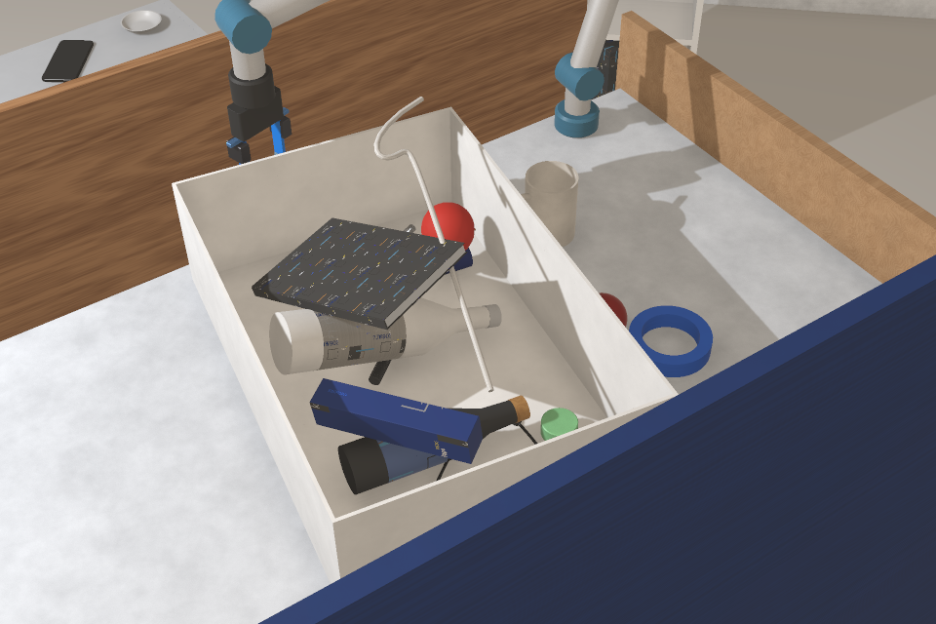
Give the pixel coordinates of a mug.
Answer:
(557, 203)

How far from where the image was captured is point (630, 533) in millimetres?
960

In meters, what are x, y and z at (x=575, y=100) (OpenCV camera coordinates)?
(0.167, -0.328, 1.951)

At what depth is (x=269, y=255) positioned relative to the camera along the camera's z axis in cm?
178.3

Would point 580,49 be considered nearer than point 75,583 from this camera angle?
No

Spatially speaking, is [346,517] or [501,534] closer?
[501,534]

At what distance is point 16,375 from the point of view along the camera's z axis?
5.333 ft

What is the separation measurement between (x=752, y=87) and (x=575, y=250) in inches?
83.48

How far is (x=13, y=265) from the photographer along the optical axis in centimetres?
176.2

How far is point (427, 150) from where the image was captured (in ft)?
5.851

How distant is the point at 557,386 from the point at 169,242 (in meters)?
0.668

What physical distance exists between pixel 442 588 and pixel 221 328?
0.837 m

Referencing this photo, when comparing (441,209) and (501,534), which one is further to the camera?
(441,209)

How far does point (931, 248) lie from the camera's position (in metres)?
1.633

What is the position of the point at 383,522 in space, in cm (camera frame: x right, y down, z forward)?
(-8.6, 21.4, 128.0)

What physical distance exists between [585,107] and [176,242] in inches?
26.09

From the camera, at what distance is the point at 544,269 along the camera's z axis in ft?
5.266

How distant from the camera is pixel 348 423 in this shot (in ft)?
4.765
